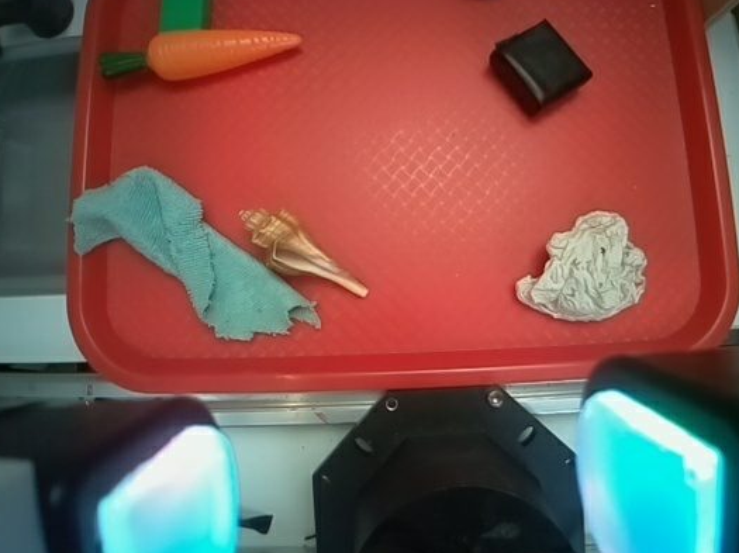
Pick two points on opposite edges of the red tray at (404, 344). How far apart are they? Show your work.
True span ≈ 40.5 cm
Opposite edges: (73, 164), (721, 143)
Span in pixels = √((721 - 73)² + (164 - 143)²) = 648 px
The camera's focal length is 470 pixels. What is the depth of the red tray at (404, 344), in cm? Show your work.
Distance = focal length · true span / span in pixels = 470 · 40.5 / 648 = 29.4 cm
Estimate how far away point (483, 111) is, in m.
0.293
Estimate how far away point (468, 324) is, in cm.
28.3
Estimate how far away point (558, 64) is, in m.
0.276
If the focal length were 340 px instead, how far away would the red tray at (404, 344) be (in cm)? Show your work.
Distance = focal length · true span / span in pixels = 340 · 40.5 / 648 = 21.2 cm
